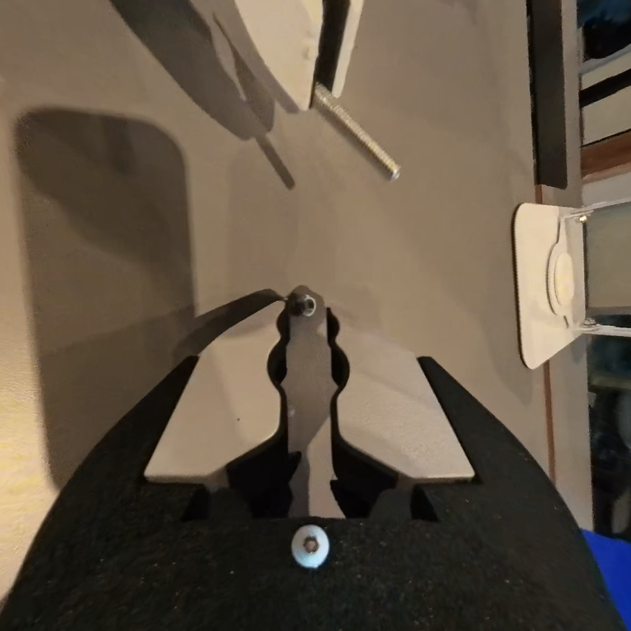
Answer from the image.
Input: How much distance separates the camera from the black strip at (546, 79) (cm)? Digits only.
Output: 36.5
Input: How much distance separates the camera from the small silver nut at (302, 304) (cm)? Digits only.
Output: 15.1
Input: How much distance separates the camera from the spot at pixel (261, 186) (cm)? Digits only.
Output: 14.3
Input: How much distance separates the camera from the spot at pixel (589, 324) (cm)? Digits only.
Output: 38.6
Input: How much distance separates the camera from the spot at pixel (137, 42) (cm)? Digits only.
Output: 11.4
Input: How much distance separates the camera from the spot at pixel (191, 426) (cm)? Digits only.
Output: 7.1
